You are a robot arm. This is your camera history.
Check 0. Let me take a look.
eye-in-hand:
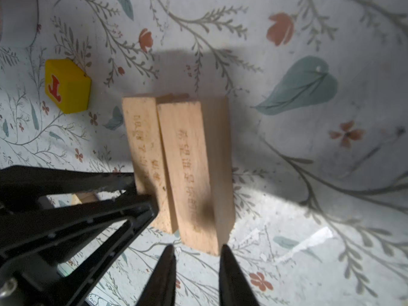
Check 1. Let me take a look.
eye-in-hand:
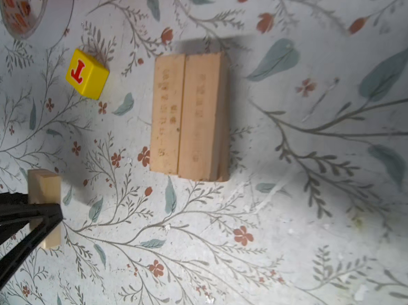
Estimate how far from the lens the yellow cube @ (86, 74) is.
Close to 8.1 inches.
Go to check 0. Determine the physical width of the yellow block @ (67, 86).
1.4 inches, roughly.
